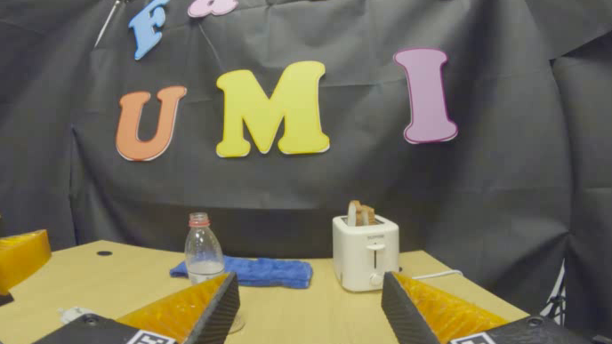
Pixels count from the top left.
### Say the depth of pixel [412, 192].
0.749 m.

### Say the depth of pixel [382, 7].
0.796 m.

### Say the depth of pixel [517, 218].
0.635 m.

